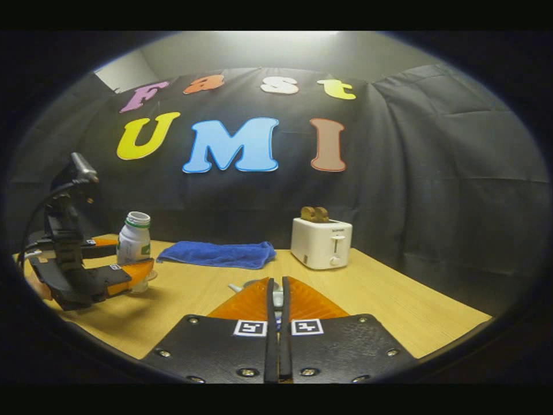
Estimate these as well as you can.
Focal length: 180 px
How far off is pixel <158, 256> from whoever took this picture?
~43.8 cm.

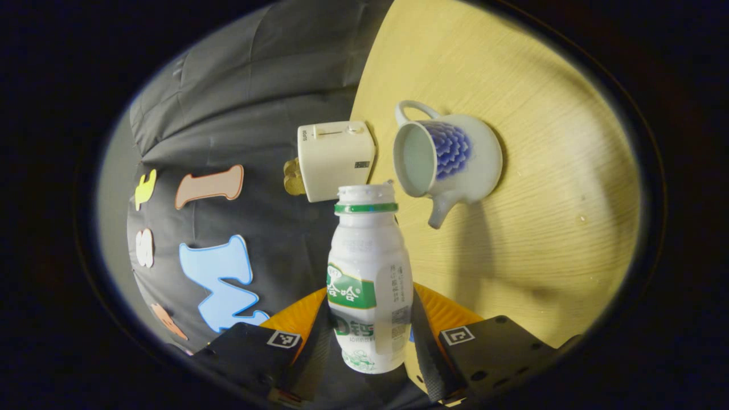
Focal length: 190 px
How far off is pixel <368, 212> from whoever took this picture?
~9.8 cm.

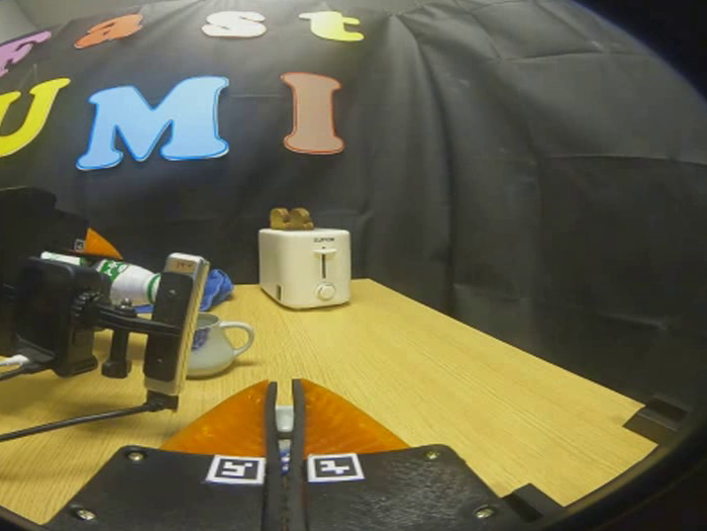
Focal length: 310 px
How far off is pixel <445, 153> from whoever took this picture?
~61.1 cm.

